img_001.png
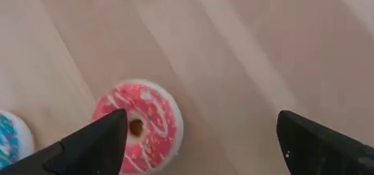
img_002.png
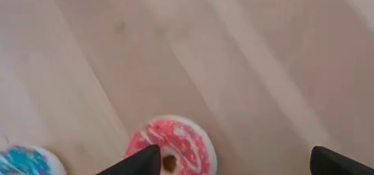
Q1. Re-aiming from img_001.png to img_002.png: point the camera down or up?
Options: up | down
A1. up

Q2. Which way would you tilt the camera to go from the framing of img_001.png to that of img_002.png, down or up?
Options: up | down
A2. up

